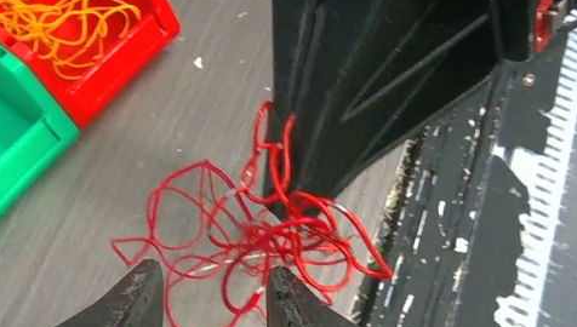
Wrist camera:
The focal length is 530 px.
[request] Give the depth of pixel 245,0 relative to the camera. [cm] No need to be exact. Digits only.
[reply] 49
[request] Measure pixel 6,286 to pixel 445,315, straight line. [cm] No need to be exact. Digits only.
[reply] 33
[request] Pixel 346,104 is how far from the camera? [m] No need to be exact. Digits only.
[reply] 0.15
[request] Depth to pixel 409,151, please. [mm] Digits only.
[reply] 466
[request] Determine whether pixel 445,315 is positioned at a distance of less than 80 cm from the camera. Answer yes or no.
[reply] Yes.
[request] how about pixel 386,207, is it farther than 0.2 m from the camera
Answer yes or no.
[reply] Yes.
